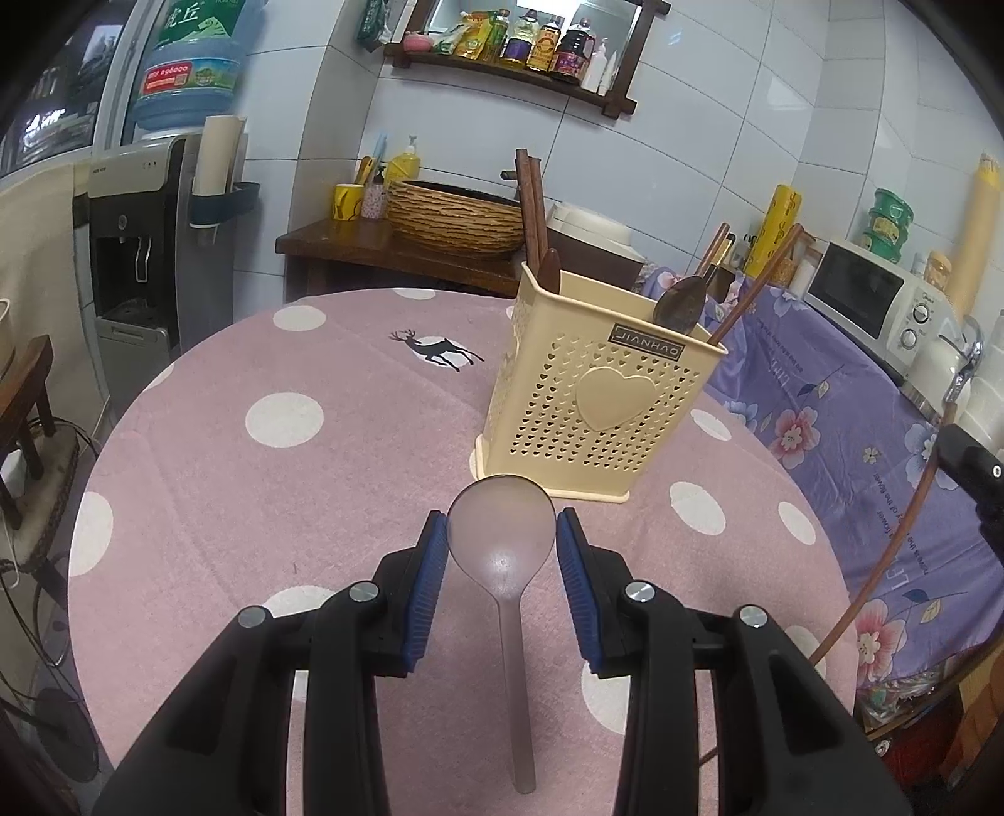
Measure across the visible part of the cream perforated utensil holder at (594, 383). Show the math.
Actual size ~ 16.4 cm
Edges: (574, 497), (629, 292)
Size in the image = sqrt((629 - 574)**2 + (497 - 292)**2) = 212 px
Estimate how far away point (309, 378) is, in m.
0.328
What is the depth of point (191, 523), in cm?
17.9
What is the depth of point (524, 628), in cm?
20.1
